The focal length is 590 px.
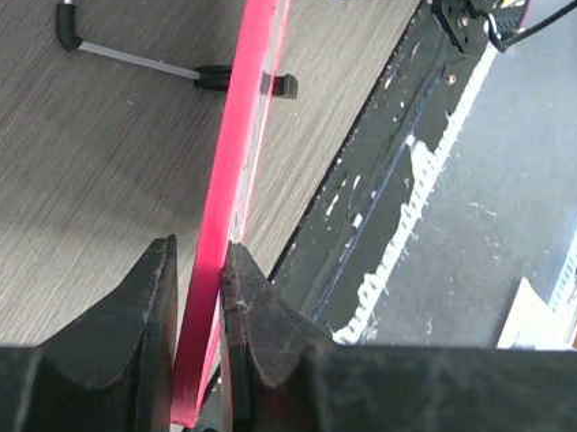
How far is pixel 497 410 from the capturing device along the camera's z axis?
3.4 centimetres

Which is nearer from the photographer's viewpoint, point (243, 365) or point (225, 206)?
point (243, 365)

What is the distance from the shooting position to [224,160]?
0.123m

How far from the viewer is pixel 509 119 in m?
0.683

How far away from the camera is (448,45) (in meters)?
0.579

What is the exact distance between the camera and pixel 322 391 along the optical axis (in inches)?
1.45

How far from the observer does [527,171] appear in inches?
28.83

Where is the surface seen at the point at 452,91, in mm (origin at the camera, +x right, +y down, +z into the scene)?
(156, -121, 593)

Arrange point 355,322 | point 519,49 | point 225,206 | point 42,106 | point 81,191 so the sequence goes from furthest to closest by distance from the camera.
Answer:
1. point 519,49
2. point 355,322
3. point 81,191
4. point 42,106
5. point 225,206

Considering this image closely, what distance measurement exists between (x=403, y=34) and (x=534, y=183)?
312 millimetres

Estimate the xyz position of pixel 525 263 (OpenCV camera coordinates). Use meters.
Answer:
(0.282, 0.056, 0.762)

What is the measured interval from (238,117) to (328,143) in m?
0.360

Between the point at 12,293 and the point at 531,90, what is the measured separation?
0.616 metres

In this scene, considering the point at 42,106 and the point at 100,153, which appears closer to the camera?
the point at 42,106

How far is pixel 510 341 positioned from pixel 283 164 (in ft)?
1.458

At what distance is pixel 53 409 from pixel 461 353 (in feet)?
0.094

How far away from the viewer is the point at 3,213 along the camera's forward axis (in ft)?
0.985

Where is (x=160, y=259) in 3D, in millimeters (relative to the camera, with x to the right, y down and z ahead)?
(-28, 9, 126)

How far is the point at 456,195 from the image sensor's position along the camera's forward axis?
2.051ft

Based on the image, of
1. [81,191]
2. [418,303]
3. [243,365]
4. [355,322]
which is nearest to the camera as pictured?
[243,365]

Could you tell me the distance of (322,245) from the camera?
1.616 ft

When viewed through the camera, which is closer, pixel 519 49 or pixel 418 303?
pixel 418 303

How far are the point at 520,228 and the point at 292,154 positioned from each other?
39.9 cm
